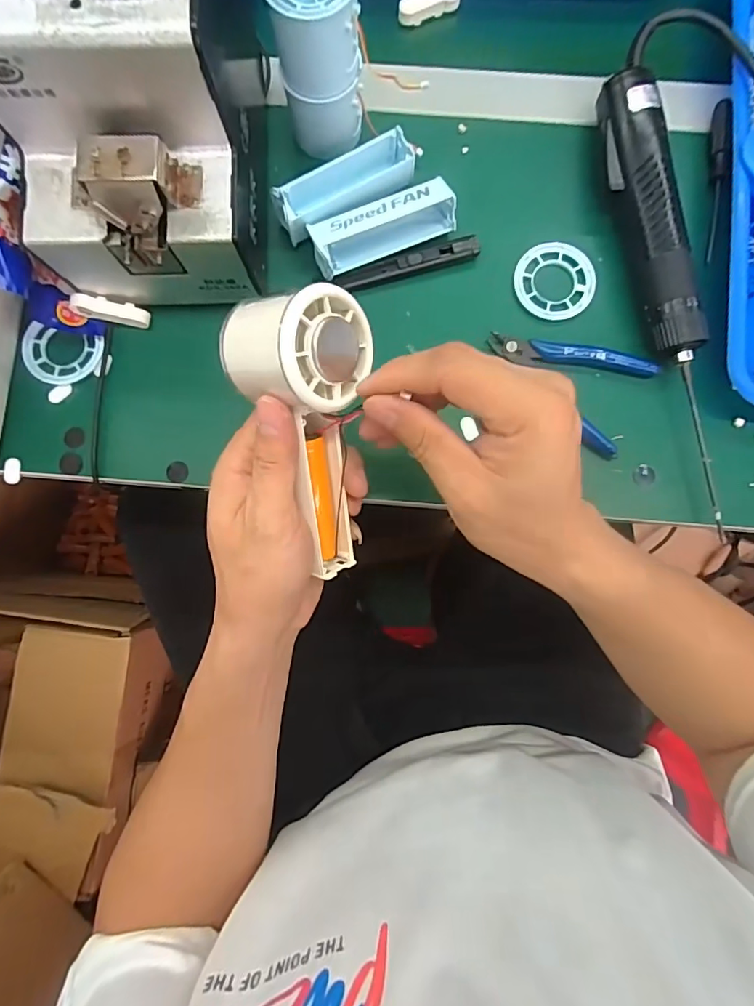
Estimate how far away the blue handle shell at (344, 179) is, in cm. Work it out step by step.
Opposite edges: (278, 220), (413, 148)
Physical span parallel to the image plane ≈ 11.0 cm
Span in pixels = √((413 - 278)² + (220 - 148)²) = 153 px
Focal length ≈ 490 px
Distance from the camera = focal length · physical span / span in pixels = 490 · 11.0 / 153 = 35.2 cm
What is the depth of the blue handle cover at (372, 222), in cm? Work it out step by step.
Opposite edges: (314, 254), (456, 201)
Physical span parallel to the image plane ≈ 10.8 cm
Span in pixels = √((456 - 314)² + (254 - 201)²) = 152 px
Distance from the camera = focal length · physical span / span in pixels = 490 · 10.8 / 152 = 34.8 cm
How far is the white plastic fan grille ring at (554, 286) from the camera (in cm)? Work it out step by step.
Opposite edges: (512, 282), (597, 282)
Physical span parallel to the image plane ≈ 6.2 cm
Span in pixels = 597 - 512 = 85 px
Distance from the camera = focal length · physical span / span in pixels = 490 · 6.2 / 85 = 35.7 cm
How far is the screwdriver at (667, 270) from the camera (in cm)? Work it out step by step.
Opposite edges: (628, 69), (721, 532)
Physical span parallel to the image plane ≈ 32.6 cm
Span in pixels = √((721 - 628)² + (532 - 69)²) = 472 px
Distance from the camera = focal length · physical span / span in pixels = 490 · 32.6 / 472 = 33.8 cm
